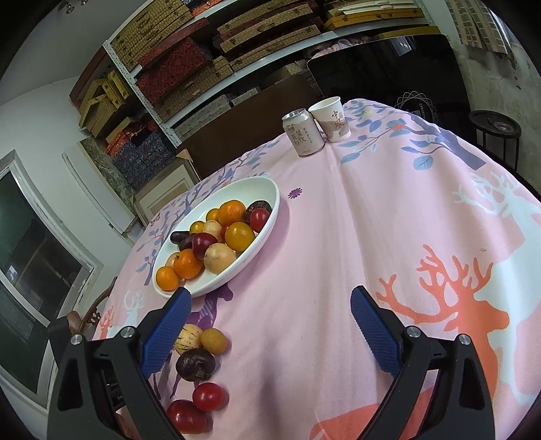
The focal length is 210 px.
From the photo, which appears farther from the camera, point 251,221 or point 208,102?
point 208,102

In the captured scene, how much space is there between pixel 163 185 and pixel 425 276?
1.457m

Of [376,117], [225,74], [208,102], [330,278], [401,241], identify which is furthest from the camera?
[208,102]

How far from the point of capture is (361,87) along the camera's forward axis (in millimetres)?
801

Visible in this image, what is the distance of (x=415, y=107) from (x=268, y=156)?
0.974 meters

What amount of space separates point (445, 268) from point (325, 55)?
1.074 metres

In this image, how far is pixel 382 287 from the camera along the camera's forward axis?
14.6cm

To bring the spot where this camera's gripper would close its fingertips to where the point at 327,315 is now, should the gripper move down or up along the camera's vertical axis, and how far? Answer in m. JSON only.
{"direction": "down", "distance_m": 0.034}

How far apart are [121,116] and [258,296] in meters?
1.743

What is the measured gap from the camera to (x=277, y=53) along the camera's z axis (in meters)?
0.814

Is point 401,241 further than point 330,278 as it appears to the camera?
No

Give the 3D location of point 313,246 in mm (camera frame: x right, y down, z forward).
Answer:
(46, 17, 231)

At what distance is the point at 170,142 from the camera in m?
1.210

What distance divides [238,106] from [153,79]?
54.6 cm

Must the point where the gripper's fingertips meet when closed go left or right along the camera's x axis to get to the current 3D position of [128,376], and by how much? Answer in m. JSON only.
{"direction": "left", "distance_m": 0.046}

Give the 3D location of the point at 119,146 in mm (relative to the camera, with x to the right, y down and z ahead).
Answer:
(-1181, -657, 1196)

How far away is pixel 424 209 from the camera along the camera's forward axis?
169mm

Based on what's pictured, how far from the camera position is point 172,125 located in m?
1.083

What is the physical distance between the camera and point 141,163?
1.294m

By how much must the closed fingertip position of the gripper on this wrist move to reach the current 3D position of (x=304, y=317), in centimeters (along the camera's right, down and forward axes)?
(2.8, 4.1, 4.6)

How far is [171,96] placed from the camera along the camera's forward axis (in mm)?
930

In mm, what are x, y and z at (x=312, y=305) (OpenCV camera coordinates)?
(37, 68, 179)

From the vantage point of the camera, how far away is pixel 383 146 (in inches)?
10.90

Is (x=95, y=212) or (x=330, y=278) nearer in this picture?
(x=330, y=278)

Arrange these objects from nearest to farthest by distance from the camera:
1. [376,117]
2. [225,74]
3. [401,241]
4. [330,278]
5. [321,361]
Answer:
1. [321,361]
2. [401,241]
3. [330,278]
4. [376,117]
5. [225,74]

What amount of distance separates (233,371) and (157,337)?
0.134 m

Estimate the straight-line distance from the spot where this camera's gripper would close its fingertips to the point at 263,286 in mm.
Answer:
102
